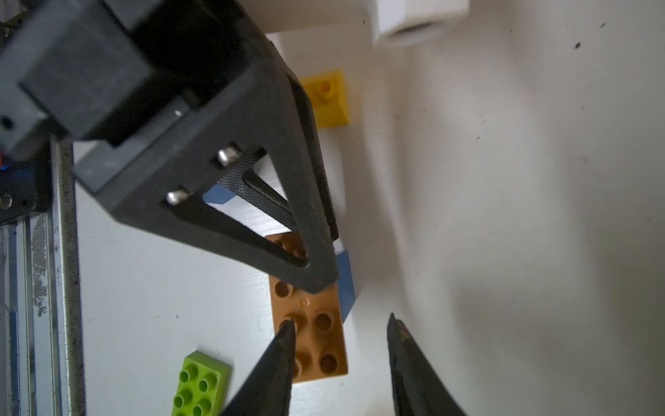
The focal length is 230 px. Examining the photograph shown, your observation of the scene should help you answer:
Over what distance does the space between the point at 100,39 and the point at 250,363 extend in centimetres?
18.2

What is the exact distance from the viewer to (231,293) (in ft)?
0.566

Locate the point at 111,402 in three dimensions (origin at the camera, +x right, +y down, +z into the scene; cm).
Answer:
(-17.9, 14.7, 18.6)

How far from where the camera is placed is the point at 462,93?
0.492 ft

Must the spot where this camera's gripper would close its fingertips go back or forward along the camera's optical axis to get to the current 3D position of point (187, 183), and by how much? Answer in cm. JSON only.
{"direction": "back", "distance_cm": 2.7}

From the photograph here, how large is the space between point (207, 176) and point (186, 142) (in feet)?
0.034

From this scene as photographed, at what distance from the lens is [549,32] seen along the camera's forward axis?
5.61 inches

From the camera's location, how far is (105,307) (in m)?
0.194

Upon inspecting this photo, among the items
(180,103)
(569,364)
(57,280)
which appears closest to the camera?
(180,103)

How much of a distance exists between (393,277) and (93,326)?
25.0cm

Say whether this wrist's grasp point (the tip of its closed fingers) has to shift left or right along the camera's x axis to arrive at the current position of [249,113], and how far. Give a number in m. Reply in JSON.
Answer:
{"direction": "left", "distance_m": 0.024}

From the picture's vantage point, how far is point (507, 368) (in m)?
0.134

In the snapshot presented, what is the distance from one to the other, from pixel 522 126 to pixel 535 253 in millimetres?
72

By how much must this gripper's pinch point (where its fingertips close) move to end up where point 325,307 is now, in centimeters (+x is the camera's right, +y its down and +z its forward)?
(-0.5, -0.8, 0.9)

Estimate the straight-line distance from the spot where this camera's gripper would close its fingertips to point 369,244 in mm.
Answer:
69

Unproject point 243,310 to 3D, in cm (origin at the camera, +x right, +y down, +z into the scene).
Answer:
(-6.6, 7.1, 17.0)

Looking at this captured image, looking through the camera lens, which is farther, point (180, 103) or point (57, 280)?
point (57, 280)

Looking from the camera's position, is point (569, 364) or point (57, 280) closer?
point (569, 364)

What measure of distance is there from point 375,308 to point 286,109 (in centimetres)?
12.8

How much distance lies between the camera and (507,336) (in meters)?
0.135

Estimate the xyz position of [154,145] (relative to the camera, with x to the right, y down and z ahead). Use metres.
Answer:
(-0.049, -0.015, 0.064)

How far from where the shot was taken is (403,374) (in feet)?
0.268

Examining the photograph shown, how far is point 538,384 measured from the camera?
5.16 inches

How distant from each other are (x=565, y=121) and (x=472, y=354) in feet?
0.458

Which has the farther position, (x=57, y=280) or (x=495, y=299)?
(x=57, y=280)

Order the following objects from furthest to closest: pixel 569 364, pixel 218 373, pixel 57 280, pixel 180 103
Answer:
pixel 57 280
pixel 218 373
pixel 569 364
pixel 180 103

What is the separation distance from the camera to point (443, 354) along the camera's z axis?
0.141 metres
